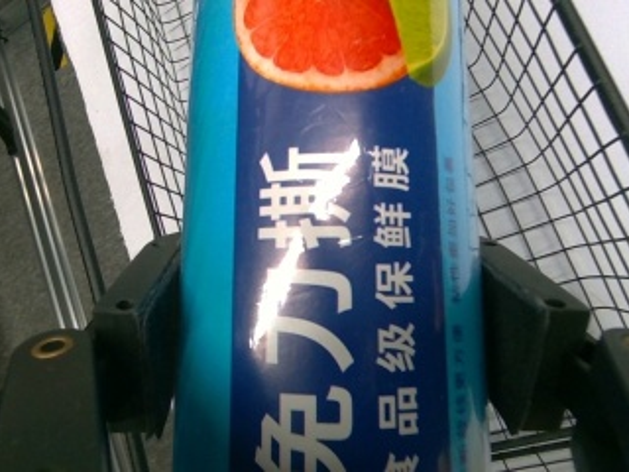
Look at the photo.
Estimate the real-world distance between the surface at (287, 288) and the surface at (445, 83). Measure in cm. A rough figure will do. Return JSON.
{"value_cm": 4}
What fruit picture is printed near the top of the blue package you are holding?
A cut red citrus slice, like grapefruit
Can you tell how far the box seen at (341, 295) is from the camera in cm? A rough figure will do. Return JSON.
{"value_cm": 7}
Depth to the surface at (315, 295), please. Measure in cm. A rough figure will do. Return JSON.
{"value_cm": 7}
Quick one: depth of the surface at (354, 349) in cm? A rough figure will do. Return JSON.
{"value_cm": 6}
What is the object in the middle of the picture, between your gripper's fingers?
It is a blue package of cling film with Chinese writing on it.
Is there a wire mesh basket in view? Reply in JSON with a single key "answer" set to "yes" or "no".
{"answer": "yes"}
